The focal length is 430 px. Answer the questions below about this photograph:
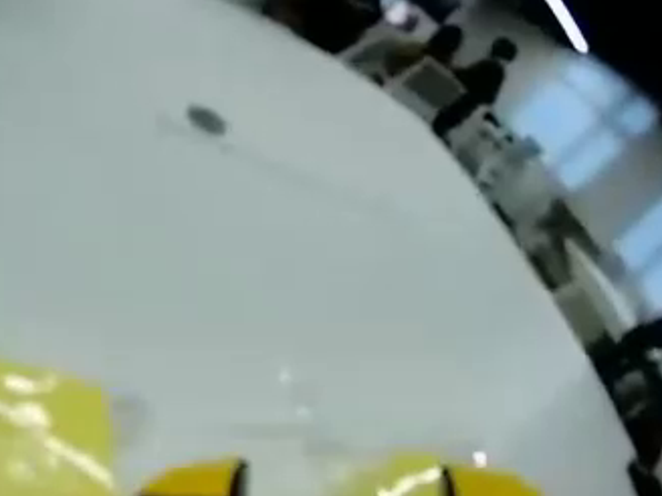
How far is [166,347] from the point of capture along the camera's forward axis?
17.1cm

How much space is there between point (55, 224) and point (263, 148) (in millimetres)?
216

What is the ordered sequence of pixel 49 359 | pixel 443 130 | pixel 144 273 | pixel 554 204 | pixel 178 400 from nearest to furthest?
pixel 49 359
pixel 178 400
pixel 144 273
pixel 443 130
pixel 554 204

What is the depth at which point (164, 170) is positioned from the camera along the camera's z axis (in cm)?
25.2

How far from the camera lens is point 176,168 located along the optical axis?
26.2 centimetres

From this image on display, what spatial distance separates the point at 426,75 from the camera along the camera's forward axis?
8.147 feet

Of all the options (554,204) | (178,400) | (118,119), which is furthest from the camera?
(554,204)

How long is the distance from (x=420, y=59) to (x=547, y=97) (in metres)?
2.493

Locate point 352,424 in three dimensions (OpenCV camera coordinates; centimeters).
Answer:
(1.1, 9.3, 20.9)

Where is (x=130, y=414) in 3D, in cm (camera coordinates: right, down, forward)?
(-7.7, 6.2, 13.9)

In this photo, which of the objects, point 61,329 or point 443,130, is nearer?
point 61,329

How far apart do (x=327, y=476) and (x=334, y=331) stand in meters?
0.096

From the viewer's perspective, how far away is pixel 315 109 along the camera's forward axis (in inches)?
21.10

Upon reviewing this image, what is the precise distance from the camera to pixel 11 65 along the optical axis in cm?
21.1

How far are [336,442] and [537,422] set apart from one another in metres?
0.262

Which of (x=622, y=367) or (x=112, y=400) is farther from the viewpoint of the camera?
(x=622, y=367)

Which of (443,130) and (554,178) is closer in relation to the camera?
(443,130)

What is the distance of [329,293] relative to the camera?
279 mm

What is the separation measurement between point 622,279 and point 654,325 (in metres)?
3.304

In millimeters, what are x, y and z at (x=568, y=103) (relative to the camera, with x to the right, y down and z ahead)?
(2590, -1626, 3948)

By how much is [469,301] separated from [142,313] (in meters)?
0.344

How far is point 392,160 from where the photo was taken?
1.970 feet

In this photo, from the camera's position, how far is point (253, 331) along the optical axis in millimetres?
212
